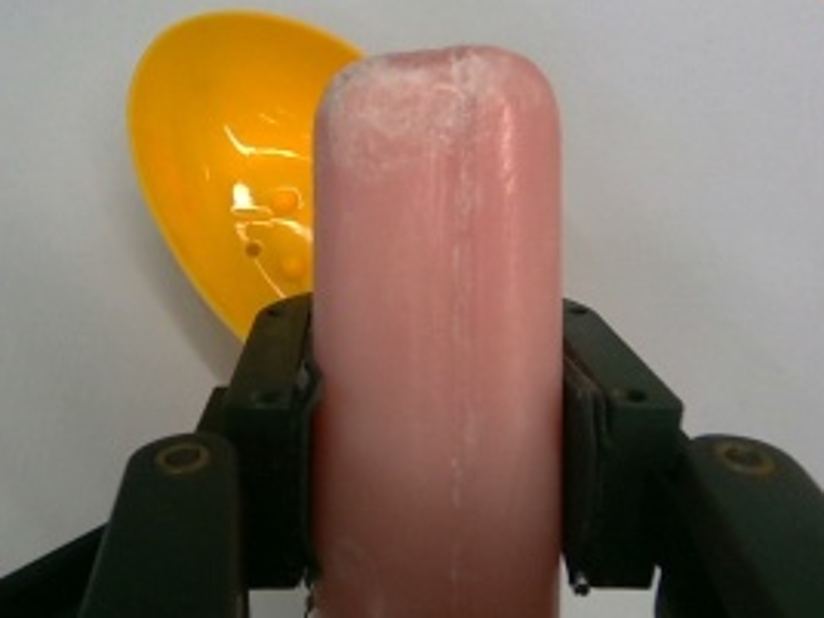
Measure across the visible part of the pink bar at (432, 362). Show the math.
True size ≈ 2.8 cm
Endpoints: (318, 362), (558, 362)
Apparent size = 558 - 318 = 240 px
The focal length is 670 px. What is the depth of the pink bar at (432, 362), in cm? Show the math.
Depth = focal length * true size / apparent size = 670 * 2.8 / 240 = 7.8 cm
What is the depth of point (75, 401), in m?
0.21
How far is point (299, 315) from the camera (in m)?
0.10
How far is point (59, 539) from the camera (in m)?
0.20
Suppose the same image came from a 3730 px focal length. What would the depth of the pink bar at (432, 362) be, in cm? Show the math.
Depth = focal length * true size / apparent size = 3730 * 2.8 / 240 = 43.5 cm
